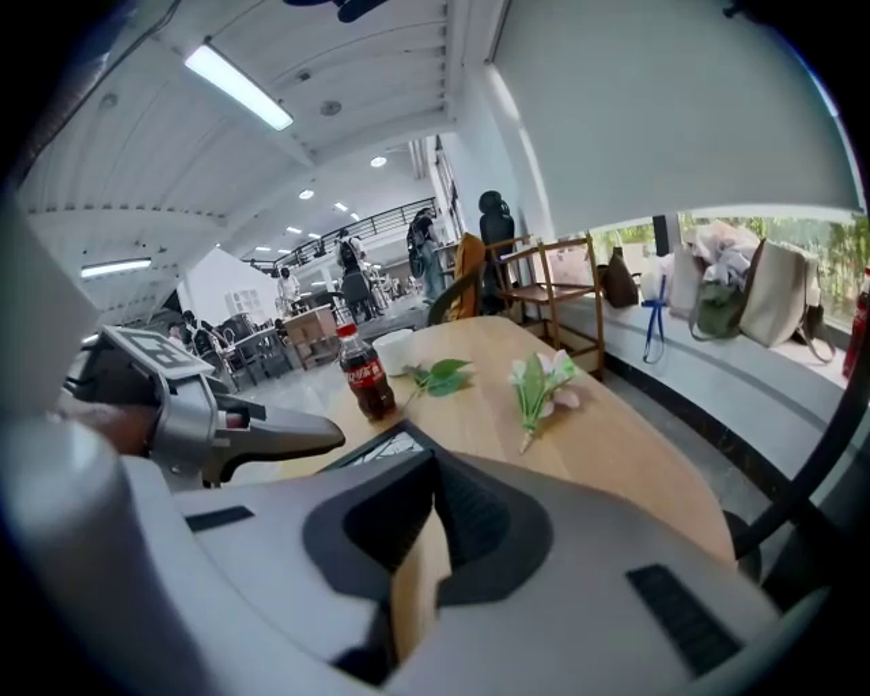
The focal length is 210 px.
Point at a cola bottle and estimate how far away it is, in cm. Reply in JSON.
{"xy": [358, 359], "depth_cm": 28.8}
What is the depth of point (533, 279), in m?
1.409
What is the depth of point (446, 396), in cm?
34.2
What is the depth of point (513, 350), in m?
0.440
